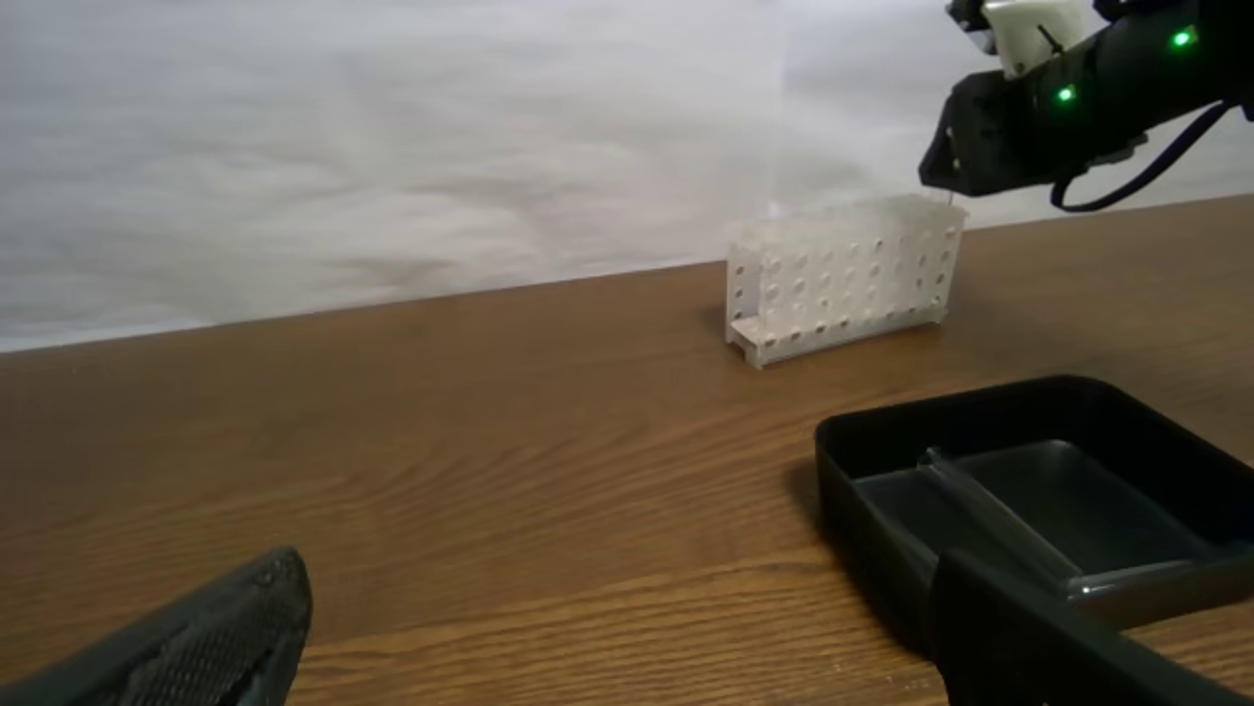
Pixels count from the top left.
the rack @ <847, 281> real-world length (millimeters)	181
grip width for the rack @ <847, 281> (millimeters)	107
the tray @ <863, 461> depth (millimeters)	360
